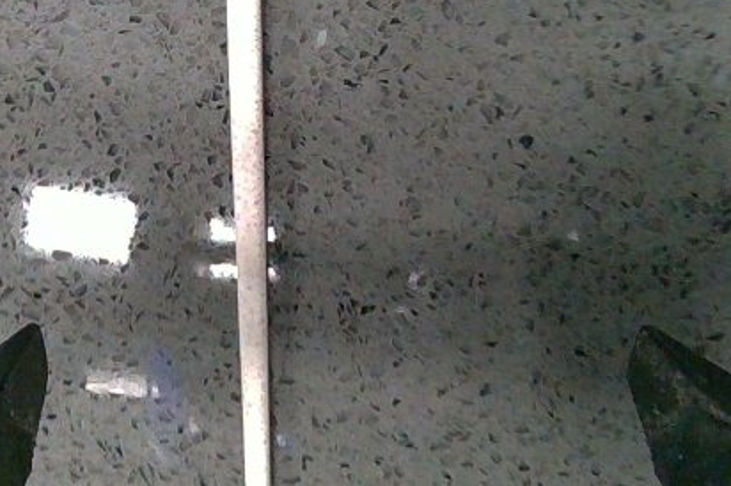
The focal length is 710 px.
What is the projected distance from the fingertips to the chopstick at (245, 180) along the approach direction in centimetres? Reply in plain English.
The gripper's remaining advance to be level with the chopstick at (245, 180) is 4.9 cm.
How far laterally do the gripper fingers have to travel to be aligned with the chopstick at (245, 180) in centimetres? Reply in plain English.
For the fingers to line up with the chopstick at (245, 180), the hand should shift 1.2 cm to the left.
